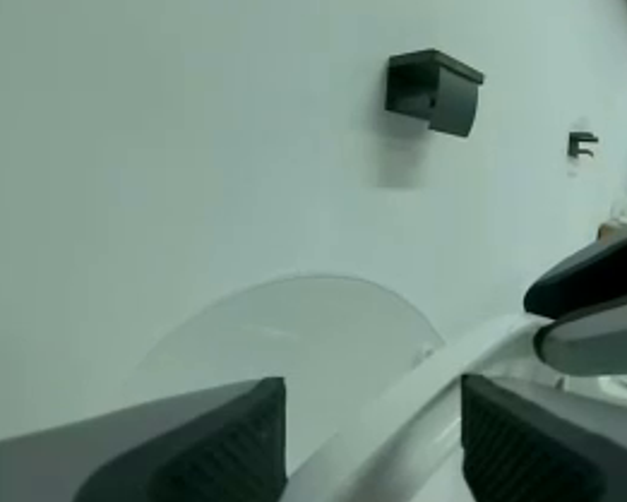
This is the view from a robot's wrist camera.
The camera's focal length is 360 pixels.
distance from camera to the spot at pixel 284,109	497 mm
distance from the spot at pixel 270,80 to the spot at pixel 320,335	372 mm
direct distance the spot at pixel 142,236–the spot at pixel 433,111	469 mm
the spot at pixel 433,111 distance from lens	543 mm
